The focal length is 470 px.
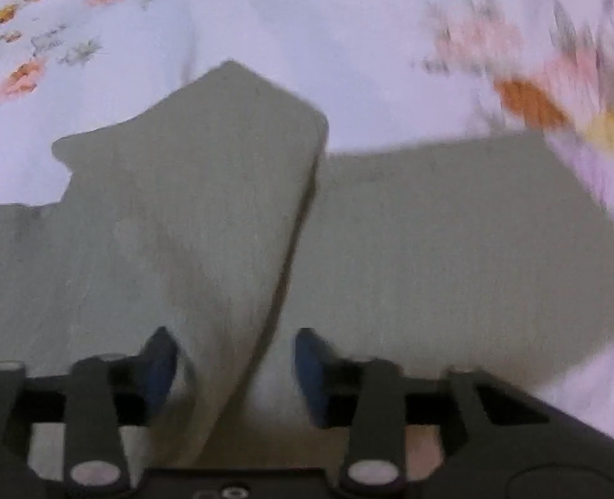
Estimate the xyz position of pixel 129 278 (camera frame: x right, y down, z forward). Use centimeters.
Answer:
(-6.9, 1.2, 17.4)

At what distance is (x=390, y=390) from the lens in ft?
0.29

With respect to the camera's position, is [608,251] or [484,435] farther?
[608,251]

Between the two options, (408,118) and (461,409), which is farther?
(408,118)

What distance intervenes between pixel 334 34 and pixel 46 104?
9.69 inches

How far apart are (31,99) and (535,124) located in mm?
393

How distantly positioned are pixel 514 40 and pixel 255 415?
368mm

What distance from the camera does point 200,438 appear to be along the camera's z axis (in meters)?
0.13

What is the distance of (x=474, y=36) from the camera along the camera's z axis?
35.7cm

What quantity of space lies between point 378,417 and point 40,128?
33.3 centimetres

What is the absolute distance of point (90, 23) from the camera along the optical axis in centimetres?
41.3

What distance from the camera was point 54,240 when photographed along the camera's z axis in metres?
0.20

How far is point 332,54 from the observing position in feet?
1.14

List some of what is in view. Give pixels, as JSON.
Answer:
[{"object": "pants", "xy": [184, 202]}]

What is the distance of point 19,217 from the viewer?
205 millimetres

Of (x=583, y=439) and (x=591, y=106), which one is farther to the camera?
(x=591, y=106)

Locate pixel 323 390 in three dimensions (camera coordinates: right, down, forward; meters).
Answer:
(0.004, 0.030, 0.097)

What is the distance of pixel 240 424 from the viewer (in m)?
0.14
